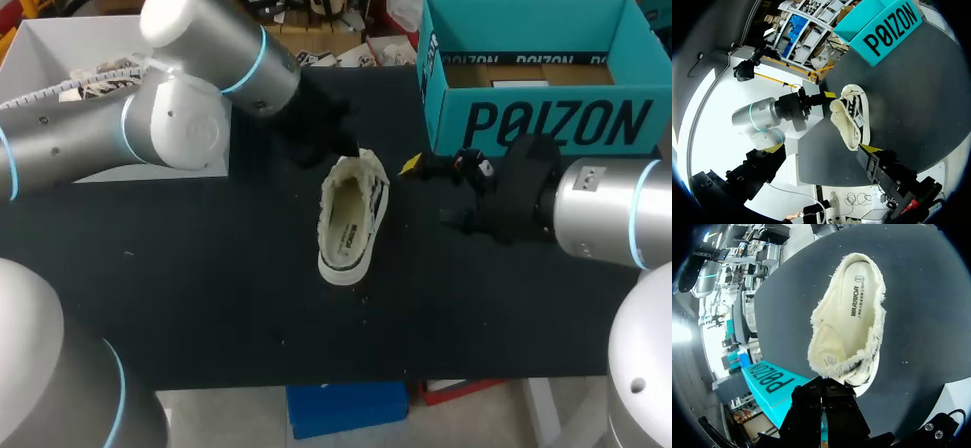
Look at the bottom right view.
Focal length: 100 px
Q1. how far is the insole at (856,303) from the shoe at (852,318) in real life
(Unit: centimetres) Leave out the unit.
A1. 2.7

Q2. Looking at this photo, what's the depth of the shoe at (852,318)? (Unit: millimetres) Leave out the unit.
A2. 156

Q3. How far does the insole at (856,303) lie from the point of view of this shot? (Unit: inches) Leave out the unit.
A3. 6.0

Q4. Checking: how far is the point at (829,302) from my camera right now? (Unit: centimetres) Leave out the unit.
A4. 12.9

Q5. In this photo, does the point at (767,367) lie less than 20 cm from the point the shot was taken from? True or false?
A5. false

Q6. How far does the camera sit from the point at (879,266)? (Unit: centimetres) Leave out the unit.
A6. 13.5

